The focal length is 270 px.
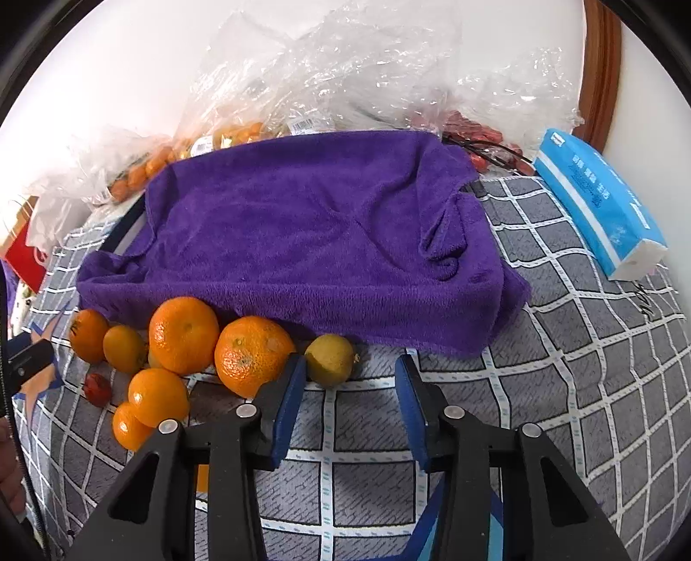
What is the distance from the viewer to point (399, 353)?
0.130 m

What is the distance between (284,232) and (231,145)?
19.7cm

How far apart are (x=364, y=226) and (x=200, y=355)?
0.444 ft

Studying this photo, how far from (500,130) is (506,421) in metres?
0.337

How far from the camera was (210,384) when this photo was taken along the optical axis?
0.131m

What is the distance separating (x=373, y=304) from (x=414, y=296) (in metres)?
0.018

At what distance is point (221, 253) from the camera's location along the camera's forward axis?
0.628ft

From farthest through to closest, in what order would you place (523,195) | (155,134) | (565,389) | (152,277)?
(155,134)
(523,195)
(152,277)
(565,389)

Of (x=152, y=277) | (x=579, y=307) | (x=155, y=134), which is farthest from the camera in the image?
(x=155, y=134)

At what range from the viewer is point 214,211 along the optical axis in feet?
0.751

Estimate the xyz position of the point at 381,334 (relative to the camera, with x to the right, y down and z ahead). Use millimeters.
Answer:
(17, 26, 129)

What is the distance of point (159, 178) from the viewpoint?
254mm

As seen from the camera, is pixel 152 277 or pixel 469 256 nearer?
pixel 469 256

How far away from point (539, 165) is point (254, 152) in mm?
310

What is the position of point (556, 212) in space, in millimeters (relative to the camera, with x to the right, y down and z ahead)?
(189, -65, 180)

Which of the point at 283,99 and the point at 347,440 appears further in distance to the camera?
the point at 283,99

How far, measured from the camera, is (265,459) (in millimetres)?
60

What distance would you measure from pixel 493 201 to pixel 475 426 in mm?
205

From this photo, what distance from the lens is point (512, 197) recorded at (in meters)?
0.207

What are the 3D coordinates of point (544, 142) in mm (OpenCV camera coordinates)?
(204, -147, 191)

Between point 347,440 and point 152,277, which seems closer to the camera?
point 347,440

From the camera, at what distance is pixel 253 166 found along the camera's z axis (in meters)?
0.266

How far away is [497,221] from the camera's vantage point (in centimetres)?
19.3
